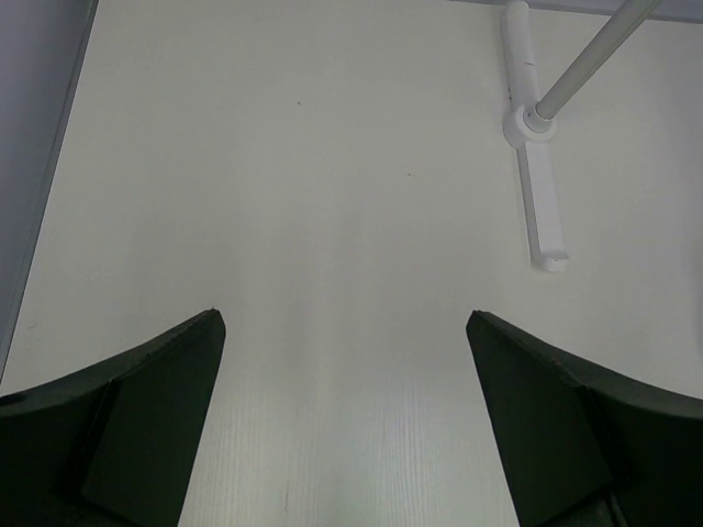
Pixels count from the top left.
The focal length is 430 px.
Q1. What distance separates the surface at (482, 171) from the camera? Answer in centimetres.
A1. 51.4

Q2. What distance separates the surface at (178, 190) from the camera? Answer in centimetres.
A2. 47.8

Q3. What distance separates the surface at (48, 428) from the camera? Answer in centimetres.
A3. 6.4

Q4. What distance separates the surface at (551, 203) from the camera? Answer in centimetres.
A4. 49.0

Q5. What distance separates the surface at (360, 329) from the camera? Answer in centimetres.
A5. 45.0

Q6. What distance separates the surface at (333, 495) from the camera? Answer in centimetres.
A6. 40.4

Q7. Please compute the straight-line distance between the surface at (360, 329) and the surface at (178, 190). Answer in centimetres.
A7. 25.6

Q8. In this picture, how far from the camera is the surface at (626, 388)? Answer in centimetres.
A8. 8.2

